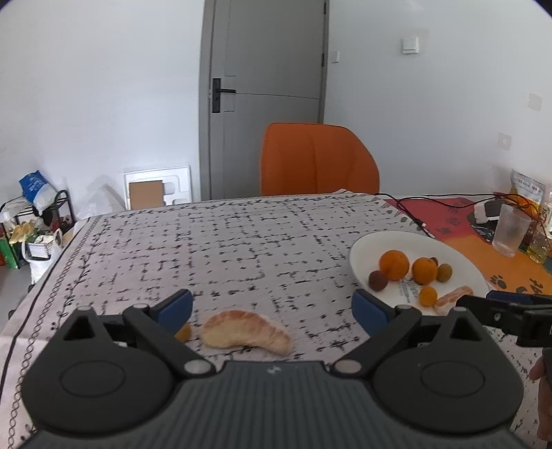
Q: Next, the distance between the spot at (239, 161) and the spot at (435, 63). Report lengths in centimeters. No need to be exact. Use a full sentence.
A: The estimated distance from the spot at (435, 63) to the spot at (239, 161) is 134 cm.
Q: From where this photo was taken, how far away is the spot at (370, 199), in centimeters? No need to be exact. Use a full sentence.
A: Seen from the camera, the spot at (370, 199) lies at a depth of 61 cm.
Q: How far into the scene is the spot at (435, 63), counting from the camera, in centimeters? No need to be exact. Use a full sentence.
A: In camera coordinates, the spot at (435, 63) has a depth of 75 cm.
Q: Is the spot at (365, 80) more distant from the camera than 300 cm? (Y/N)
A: N.
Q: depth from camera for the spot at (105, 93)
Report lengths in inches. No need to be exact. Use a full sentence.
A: The range from the camera to the spot at (105, 93) is 47 in.
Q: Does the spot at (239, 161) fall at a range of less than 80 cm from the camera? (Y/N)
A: N.
